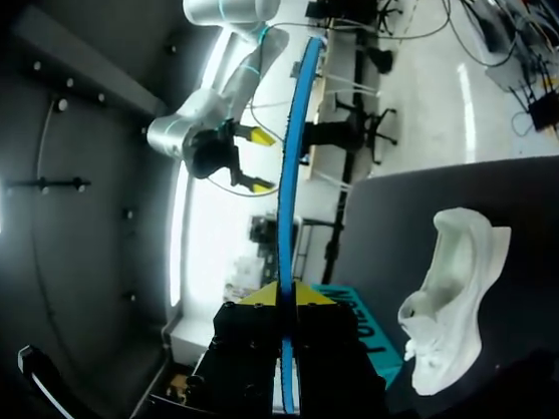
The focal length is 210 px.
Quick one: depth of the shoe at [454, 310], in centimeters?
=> around 15.7 centimeters
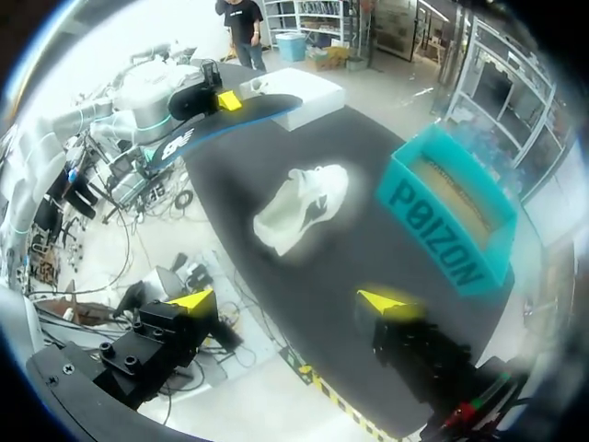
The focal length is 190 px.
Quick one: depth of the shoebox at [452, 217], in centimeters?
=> around 28.7 centimeters
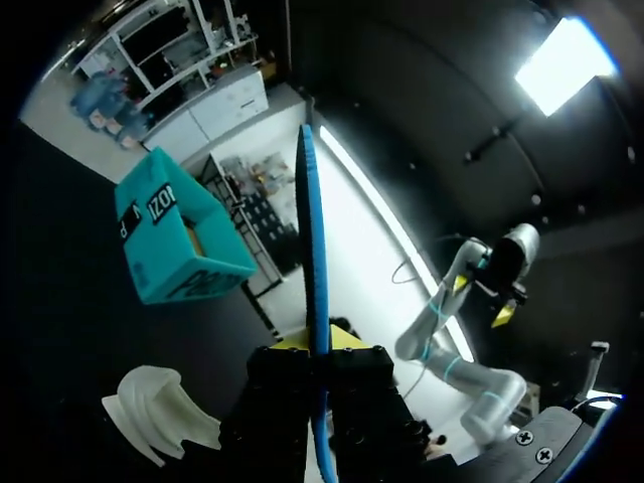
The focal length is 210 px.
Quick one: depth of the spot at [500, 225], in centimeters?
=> around 204.2 centimeters
